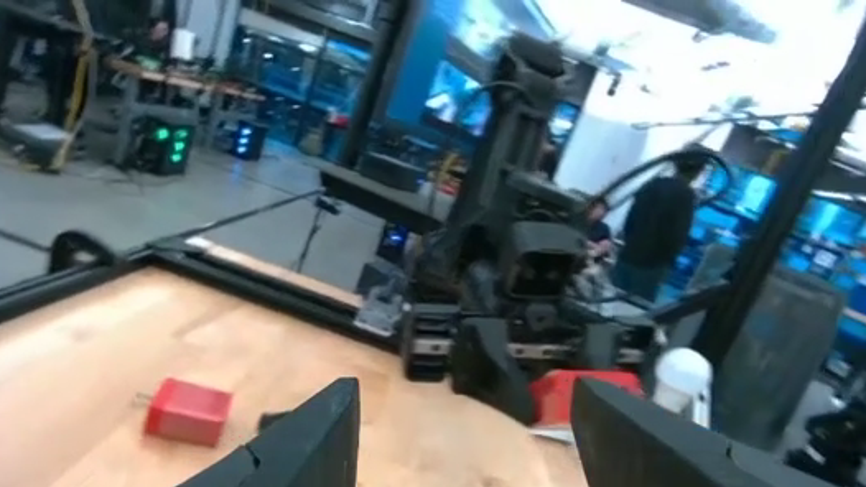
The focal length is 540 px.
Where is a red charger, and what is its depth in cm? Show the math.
Location: (188, 410)
Edge pixels: (149, 403), (224, 423)
Apparent size = √((224 - 149)² + (423 - 403)²) = 78 px
True size ≈ 5.6 cm
Depth = focal length · true size / apparent size = 540 · 5.6 / 78 = 38.8 cm
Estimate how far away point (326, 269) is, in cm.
338.9
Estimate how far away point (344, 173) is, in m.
1.149
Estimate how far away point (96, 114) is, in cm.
413.9
